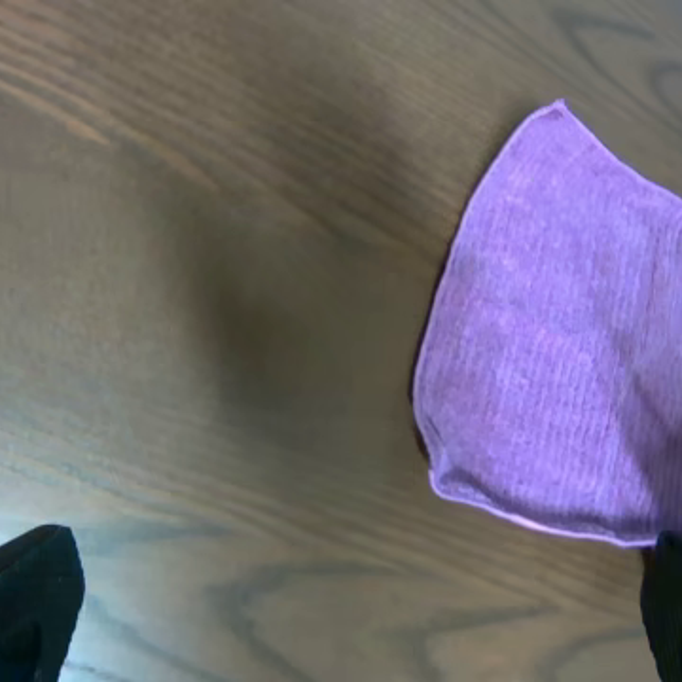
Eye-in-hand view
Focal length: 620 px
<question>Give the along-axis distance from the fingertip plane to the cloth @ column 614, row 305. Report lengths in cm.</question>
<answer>Approx. 34.5 centimeters.</answer>
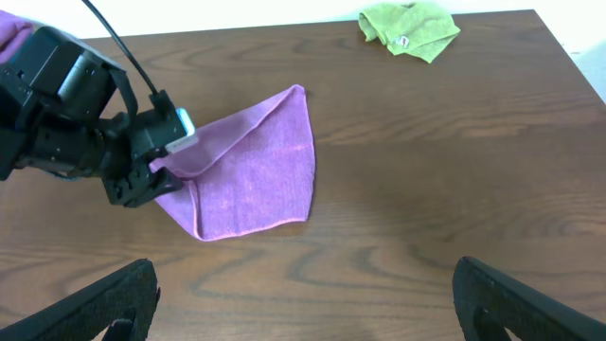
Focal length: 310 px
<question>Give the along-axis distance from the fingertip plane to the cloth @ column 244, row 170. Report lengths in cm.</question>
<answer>Approx. 39.0 centimeters.</answer>
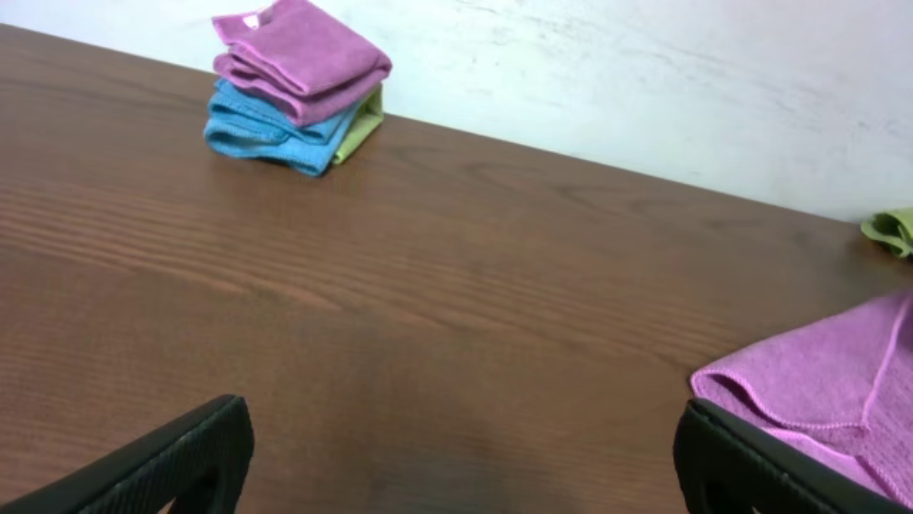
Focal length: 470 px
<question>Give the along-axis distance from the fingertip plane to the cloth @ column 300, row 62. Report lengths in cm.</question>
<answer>Approx. 37.5 centimeters.</answer>
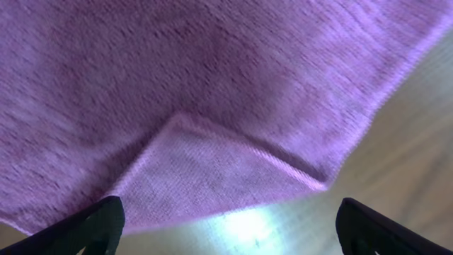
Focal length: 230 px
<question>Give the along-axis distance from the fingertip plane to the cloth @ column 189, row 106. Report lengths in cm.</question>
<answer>Approx. 5.3 centimeters.</answer>
